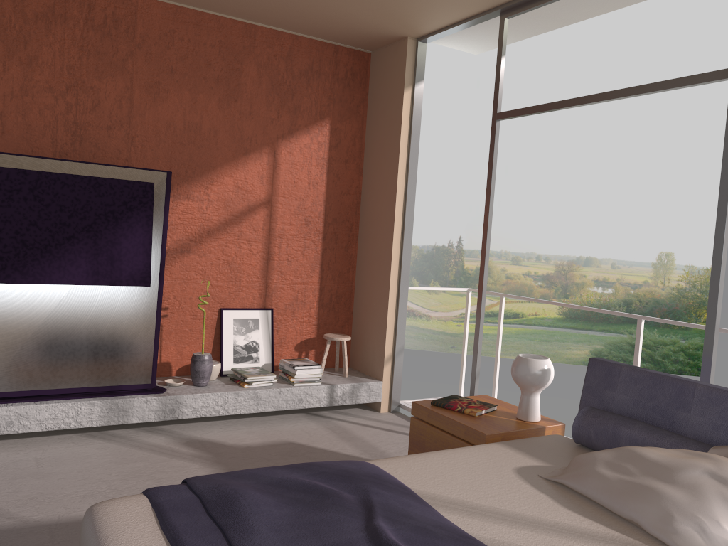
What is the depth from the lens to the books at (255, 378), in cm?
499.4
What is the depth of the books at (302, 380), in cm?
518.3
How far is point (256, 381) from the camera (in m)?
4.997
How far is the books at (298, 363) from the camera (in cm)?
518.1
